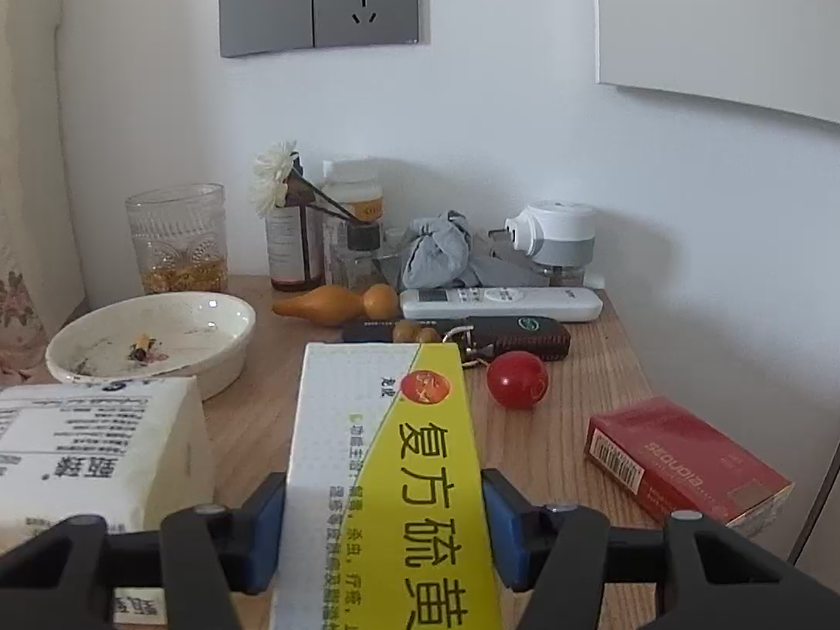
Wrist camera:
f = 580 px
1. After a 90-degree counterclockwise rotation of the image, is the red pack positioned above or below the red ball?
above
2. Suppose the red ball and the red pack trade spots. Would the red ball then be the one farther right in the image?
yes
